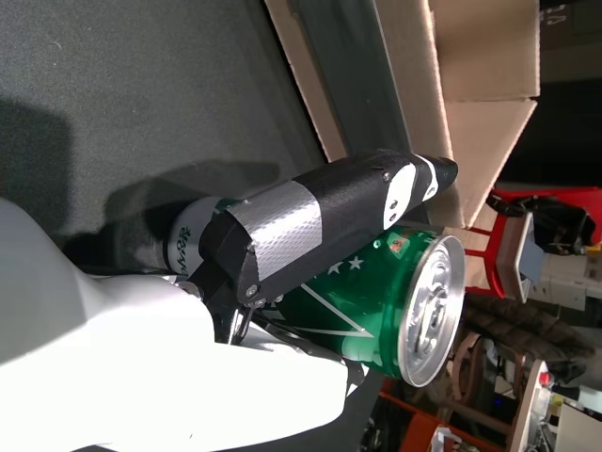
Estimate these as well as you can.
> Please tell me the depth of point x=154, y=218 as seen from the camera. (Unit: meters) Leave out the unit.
0.180
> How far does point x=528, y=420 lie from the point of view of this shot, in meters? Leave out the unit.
1.432
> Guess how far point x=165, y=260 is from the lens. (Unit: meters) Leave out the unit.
0.187
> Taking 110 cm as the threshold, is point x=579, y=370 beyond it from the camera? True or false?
true
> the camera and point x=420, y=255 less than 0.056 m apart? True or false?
false
